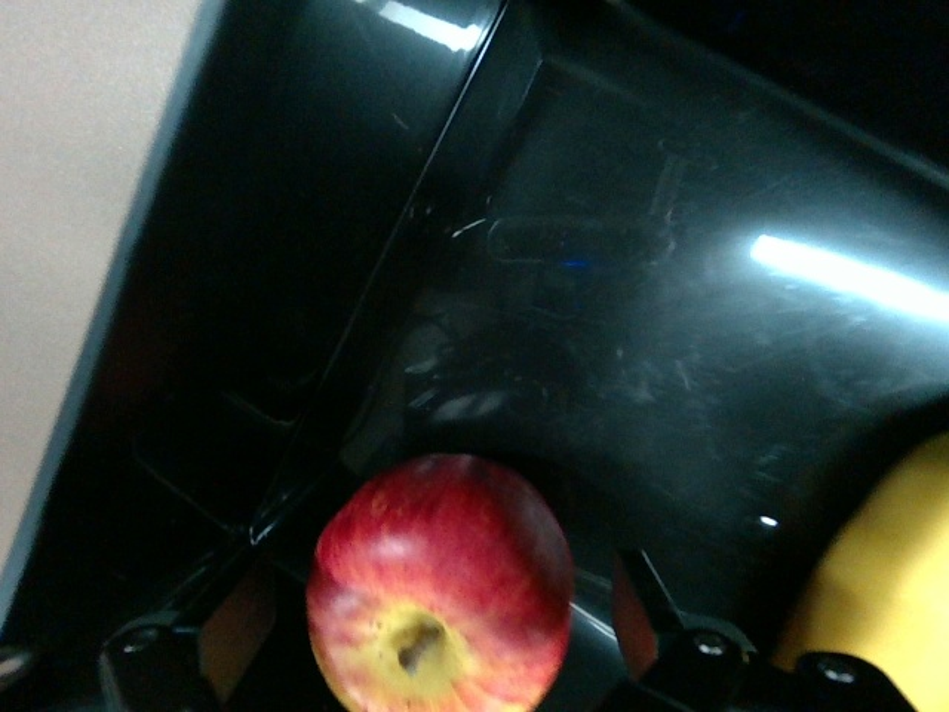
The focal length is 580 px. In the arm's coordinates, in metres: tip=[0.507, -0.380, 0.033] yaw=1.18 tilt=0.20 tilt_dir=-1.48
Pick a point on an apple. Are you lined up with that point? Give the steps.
Apple: pixel (441, 582)
Going straight down, the gripper lands at: (443, 579)
Error right in the image ≈ 0.007 m
Error up in the image ≈ 0.018 m
Image right, in the arm's axes = (cos(yaw), sin(yaw)) = (cos(1.18), sin(1.18)) = (0.381, 0.925)
Image up, in the arm's axes = (-sin(yaw), cos(yaw)) = (-0.925, 0.381)
Move = error right × image right + error up × image up = 0.007 × (0.381, 0.925) + 0.018 × (-0.925, 0.381) = (-0.014, 0.013) m
Target = tip + move = (0.507, -0.380) + (-0.014, 0.013) = (0.493, -0.367) m
Distance to move = √((-0.014)² + 0.013²) = 0.019 m
Lined up (within 0.02 m)? 0.019 < 0.02, so yes
